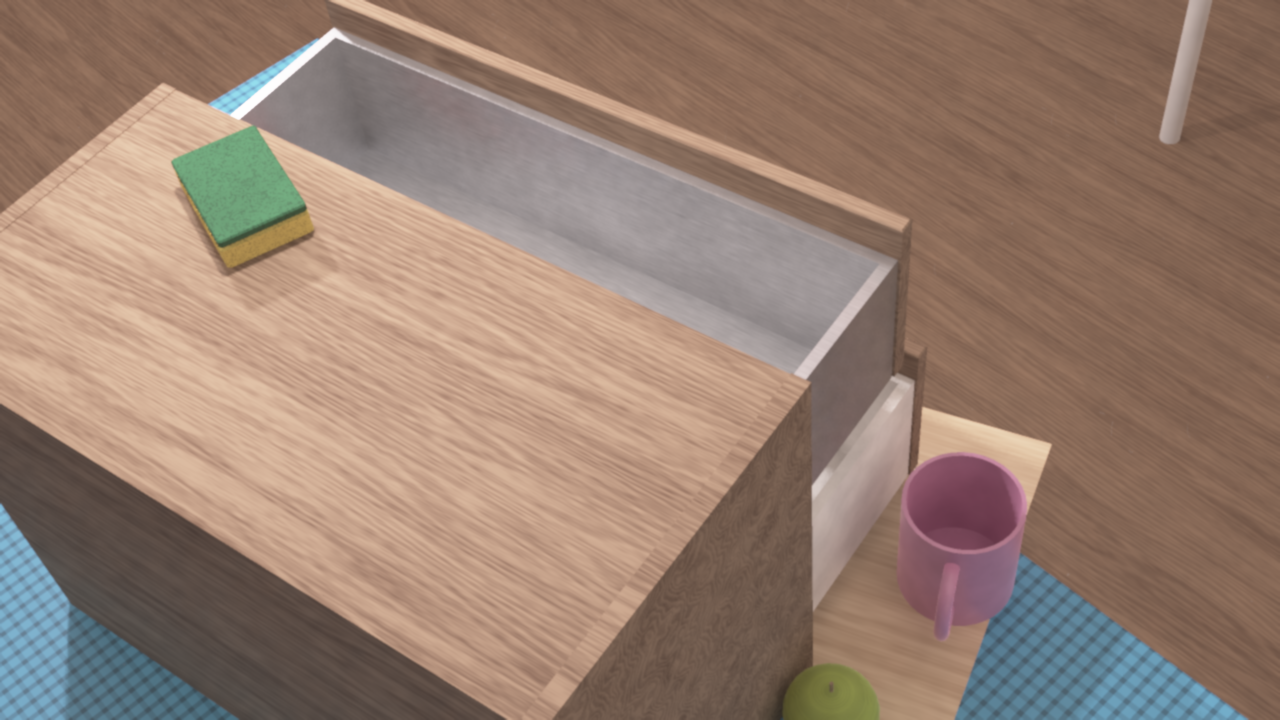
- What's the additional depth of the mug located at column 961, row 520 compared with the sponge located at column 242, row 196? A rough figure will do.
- 20 cm
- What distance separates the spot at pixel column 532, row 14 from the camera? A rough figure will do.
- 257 cm
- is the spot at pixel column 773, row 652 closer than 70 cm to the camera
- no
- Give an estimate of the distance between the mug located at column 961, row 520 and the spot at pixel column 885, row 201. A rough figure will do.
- 114 cm
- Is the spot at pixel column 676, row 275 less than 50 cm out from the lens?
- no
